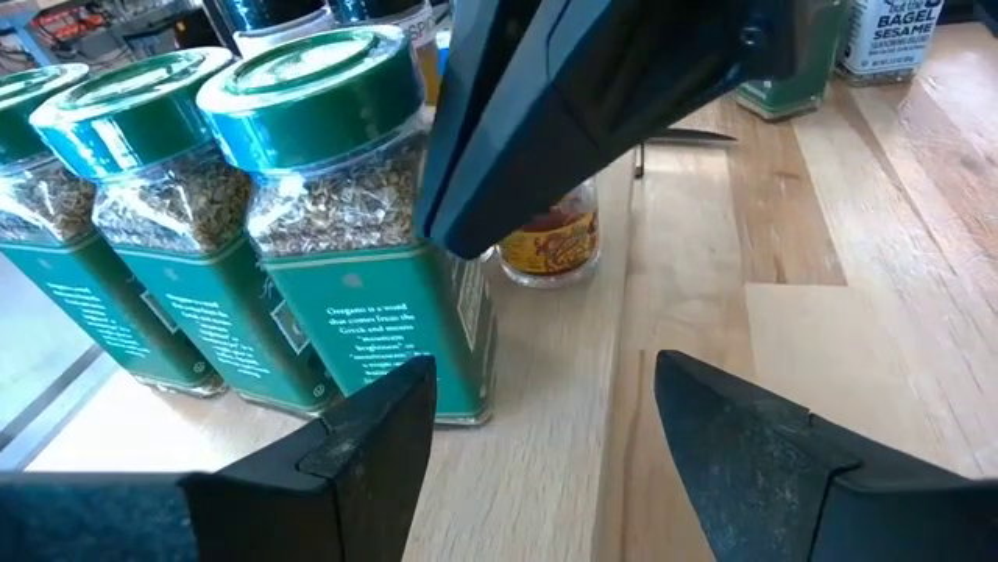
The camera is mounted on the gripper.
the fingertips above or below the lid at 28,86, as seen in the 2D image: below
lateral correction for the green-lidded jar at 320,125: left
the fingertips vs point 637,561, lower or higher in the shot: higher
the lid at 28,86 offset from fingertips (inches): 5.4 left, 2.3 up, 1.8 forward
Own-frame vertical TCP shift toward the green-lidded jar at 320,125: up
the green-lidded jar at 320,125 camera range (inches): 3.5
